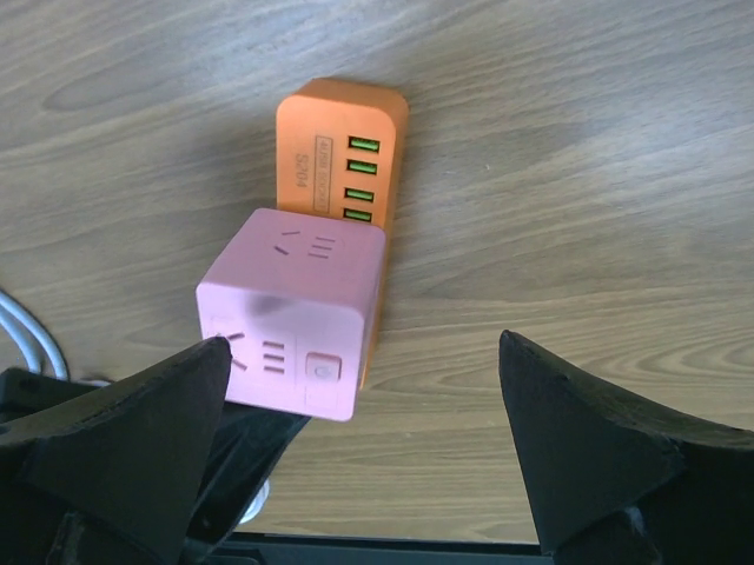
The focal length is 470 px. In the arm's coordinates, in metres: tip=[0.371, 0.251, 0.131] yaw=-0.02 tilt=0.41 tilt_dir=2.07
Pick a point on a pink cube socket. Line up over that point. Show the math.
Pink cube socket: at (291, 288)
Where the gripper would land: (370, 328)
Gap right in the picture ~ -0.027 m
Gap up in the picture ~ 0.012 m
Picture right, in the arm's axes = (cos(yaw), sin(yaw)) = (cos(-0.02), sin(-0.02)) = (1.000, -0.020)
Picture up, in the arm's axes = (-sin(yaw), cos(yaw)) = (0.020, 1.000)
Move = gap right * picture right + gap up * picture up = -0.027 * (1.000, -0.020) + 0.012 * (0.020, 1.000) = (-0.027, 0.013) m
Target = tip + move = (0.371, 0.251) + (-0.027, 0.013) = (0.344, 0.264) m
Distance to move = sqrt((-0.027)**2 + 0.013**2) = 0.030 m
Lined up already (within 0.02 m)? 0.030 >= 0.02, so no
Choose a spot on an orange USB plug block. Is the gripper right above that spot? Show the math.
Orange USB plug block: at (342, 128)
Where the gripper would land: (370, 328)
Gap right in the picture ~ -0.022 m
Gap up in the picture ~ 0.055 m
Picture right, in the arm's axes = (cos(yaw), sin(yaw)) = (cos(-0.02), sin(-0.02)) = (1.000, -0.020)
Picture up, in the arm's axes = (-sin(yaw), cos(yaw)) = (0.020, 1.000)
Move = gap right * picture right + gap up * picture up = -0.022 * (1.000, -0.020) + 0.055 * (0.020, 1.000) = (-0.021, 0.055) m
Target = tip + move = (0.371, 0.251) + (-0.021, 0.055) = (0.350, 0.306) m
Distance to move = sqrt((-0.021)**2 + 0.055**2) = 0.059 m
Lined up (within 0.02 m)? 0.059 >= 0.02, so no
